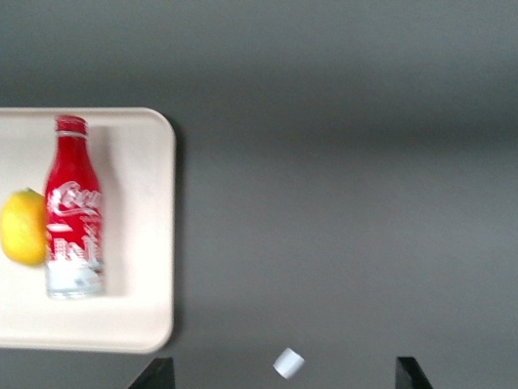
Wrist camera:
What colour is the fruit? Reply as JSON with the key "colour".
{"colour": "yellow"}

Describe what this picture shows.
A Coca-Cola bottle and a lemon sit on a pale tray at the left of a dark grey surface, with a small white object and dark gripper tips near the bottom edge.

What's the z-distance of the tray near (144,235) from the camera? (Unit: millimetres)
413 mm

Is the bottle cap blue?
No, the bottle cap is red.

